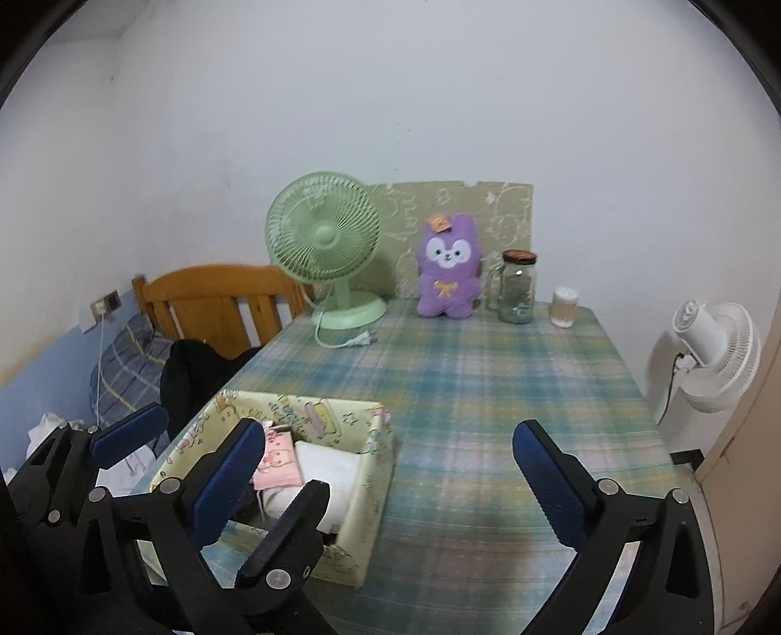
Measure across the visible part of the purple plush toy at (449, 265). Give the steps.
True size ≈ 12.5 cm
Edge pixels: (419, 265), (478, 265)
Size in the image = 478 - 419 = 59 px
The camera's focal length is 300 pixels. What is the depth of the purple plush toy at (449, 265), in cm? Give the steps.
Distance from the camera = focal length * true size / size in the image = 300 * 12.5 / 59 = 63.6 cm
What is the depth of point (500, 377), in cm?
44.3
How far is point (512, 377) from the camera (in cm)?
44.0
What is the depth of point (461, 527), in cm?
24.6
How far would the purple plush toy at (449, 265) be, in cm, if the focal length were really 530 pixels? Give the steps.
Distance from the camera = focal length * true size / size in the image = 530 * 12.5 / 59 = 112.3 cm
